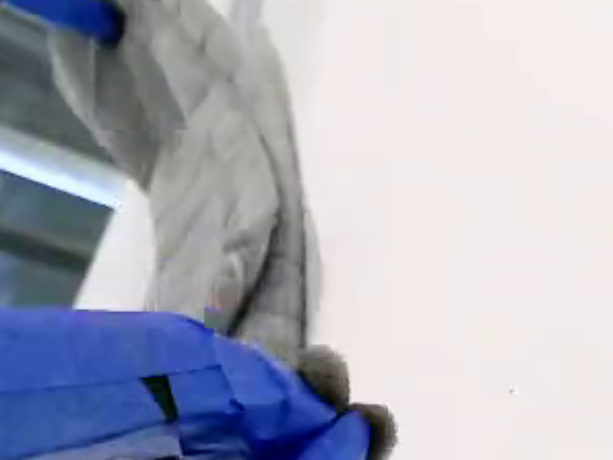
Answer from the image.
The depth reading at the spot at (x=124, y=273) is 52cm.
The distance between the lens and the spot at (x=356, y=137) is 28cm.
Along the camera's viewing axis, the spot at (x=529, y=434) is 16cm out.
